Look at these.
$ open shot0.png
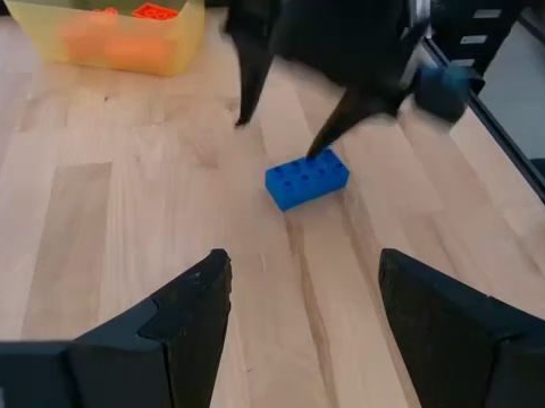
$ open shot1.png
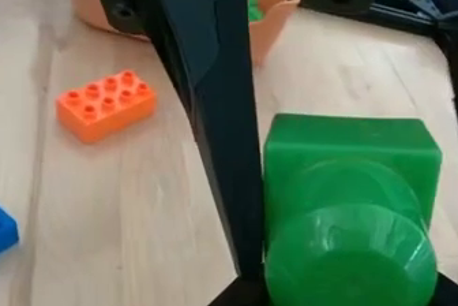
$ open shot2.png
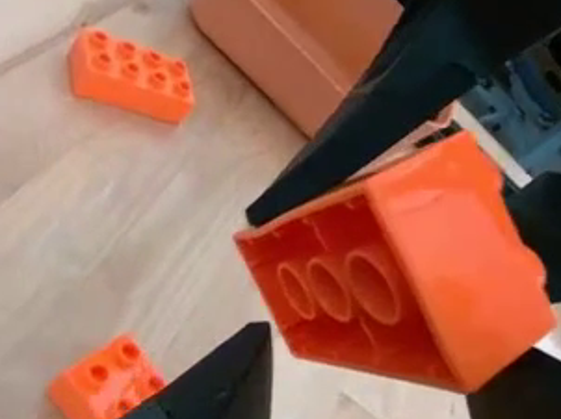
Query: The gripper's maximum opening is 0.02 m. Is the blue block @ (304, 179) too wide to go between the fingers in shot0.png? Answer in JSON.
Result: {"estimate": true}
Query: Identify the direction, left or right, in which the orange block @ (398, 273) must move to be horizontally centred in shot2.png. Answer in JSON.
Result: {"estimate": "left"}
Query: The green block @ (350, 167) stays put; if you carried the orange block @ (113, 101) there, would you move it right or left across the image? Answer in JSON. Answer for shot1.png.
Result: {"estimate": "right"}
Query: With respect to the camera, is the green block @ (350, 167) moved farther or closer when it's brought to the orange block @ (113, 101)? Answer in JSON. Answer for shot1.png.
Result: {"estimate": "farther"}
